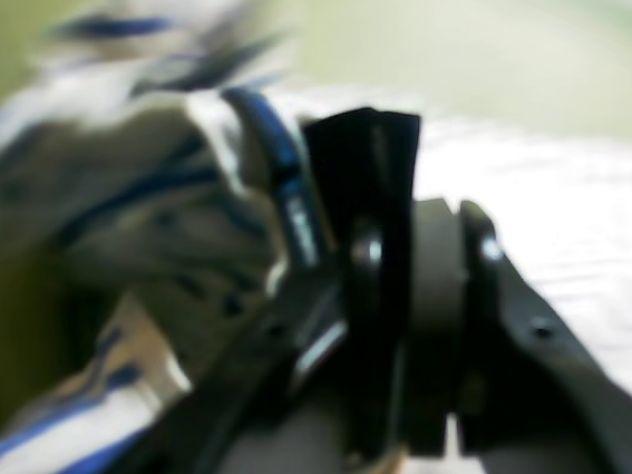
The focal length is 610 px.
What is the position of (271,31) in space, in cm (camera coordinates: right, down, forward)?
(-2.6, -12.8, 39.9)

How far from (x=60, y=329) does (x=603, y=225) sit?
285 mm

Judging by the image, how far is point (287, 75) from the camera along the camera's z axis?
0.38m

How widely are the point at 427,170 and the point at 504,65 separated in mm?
115

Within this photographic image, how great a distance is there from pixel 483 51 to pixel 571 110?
0.239 ft

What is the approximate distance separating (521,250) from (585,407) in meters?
0.27

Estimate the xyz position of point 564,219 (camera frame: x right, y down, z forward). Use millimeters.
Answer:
(143, -11, 334)

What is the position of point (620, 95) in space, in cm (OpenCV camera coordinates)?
(21.0, -9.9, 39.8)

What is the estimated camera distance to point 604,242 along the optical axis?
0.33 m

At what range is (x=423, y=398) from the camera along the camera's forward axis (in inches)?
3.88

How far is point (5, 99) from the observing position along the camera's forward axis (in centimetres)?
34.8

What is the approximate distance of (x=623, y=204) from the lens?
0.34 metres

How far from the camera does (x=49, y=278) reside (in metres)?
0.29

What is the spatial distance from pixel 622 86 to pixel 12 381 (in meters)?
0.40

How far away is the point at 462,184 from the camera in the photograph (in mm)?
341

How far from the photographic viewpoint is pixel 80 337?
27.5 cm

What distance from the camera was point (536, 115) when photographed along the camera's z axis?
0.38 metres
